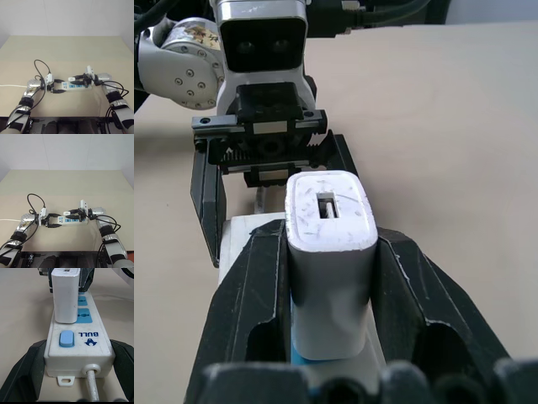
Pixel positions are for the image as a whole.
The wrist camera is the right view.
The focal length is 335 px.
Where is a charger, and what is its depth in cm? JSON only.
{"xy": [329, 245], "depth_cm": 7.7}
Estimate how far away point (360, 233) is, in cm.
8.0
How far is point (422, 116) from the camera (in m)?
0.313
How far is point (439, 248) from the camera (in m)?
0.185
